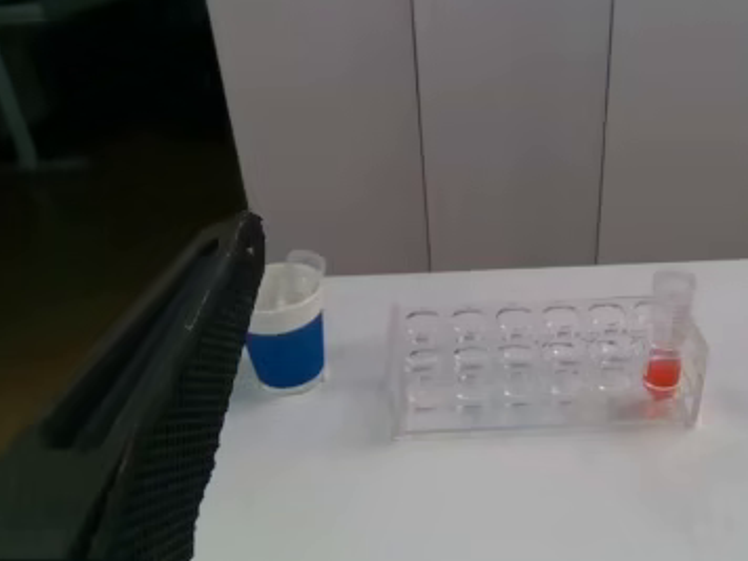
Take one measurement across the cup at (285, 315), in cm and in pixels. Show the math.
Actual size ≈ 11.4 cm
Endpoints: (285, 257), (285, 391)
Apparent size = 391 - 257 = 134 px
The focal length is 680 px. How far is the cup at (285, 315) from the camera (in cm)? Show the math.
Distance from the camera = focal length × actual size / apparent size = 680 × 11.4 / 134 = 57.9 cm
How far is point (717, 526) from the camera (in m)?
0.446
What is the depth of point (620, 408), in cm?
53.3
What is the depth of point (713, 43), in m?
1.235
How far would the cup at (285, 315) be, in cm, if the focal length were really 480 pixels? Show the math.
Distance from the camera = focal length × actual size / apparent size = 480 × 11.4 / 134 = 40.8 cm
